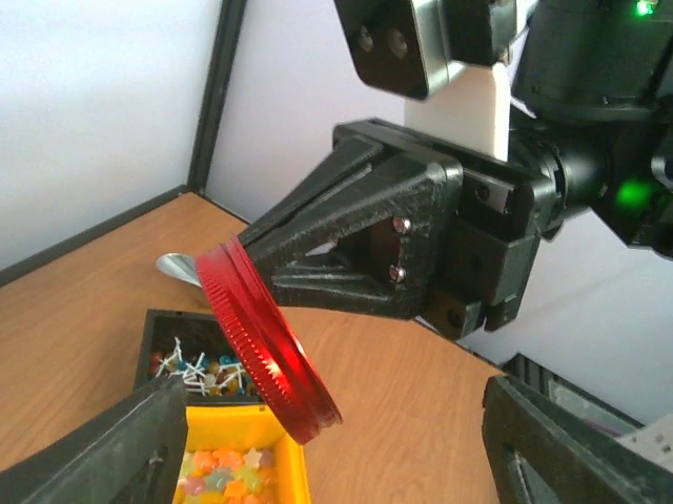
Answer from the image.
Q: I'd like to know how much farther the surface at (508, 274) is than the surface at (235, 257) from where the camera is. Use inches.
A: Something like 2 inches.
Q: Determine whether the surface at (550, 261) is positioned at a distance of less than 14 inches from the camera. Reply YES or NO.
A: NO
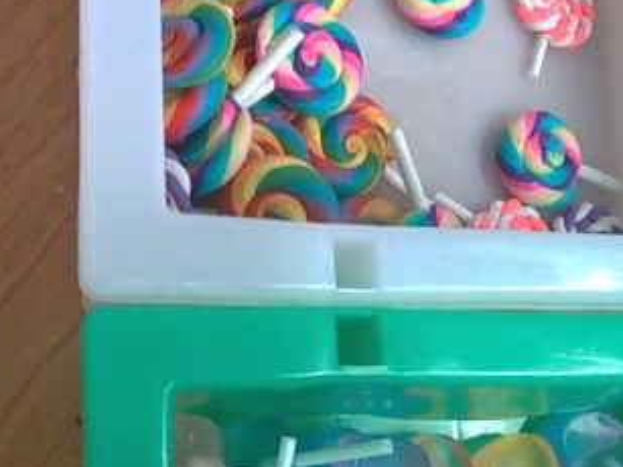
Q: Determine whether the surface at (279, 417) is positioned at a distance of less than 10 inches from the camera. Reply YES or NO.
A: YES
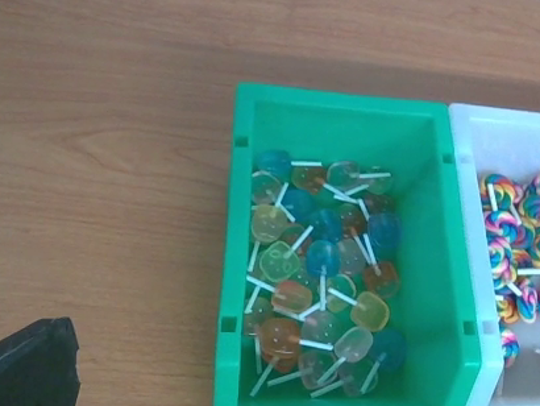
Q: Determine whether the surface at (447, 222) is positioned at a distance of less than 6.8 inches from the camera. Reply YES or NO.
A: NO
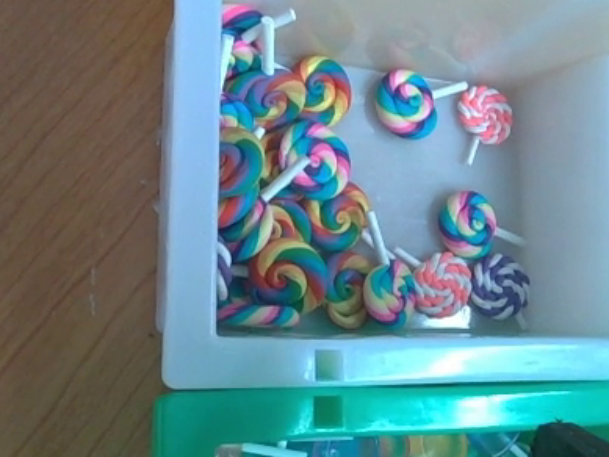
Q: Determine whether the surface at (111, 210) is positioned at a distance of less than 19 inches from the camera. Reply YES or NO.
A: YES
